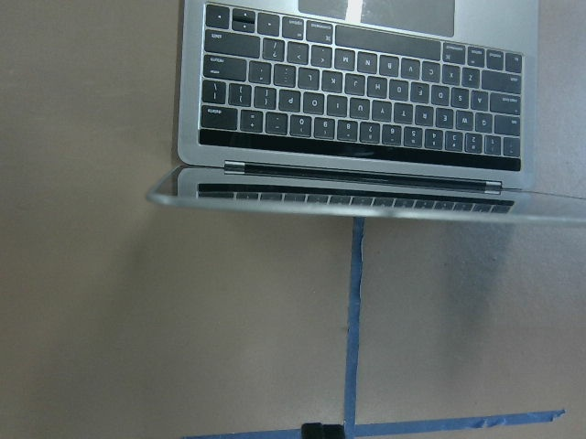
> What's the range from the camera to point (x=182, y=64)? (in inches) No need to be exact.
around 12 inches
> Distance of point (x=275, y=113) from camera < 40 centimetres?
yes
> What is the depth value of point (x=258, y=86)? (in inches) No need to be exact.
around 13 inches
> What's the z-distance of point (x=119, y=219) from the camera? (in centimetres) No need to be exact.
around 30 centimetres
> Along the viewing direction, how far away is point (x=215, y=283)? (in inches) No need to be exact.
around 13 inches
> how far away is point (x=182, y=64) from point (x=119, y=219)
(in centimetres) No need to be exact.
around 12 centimetres
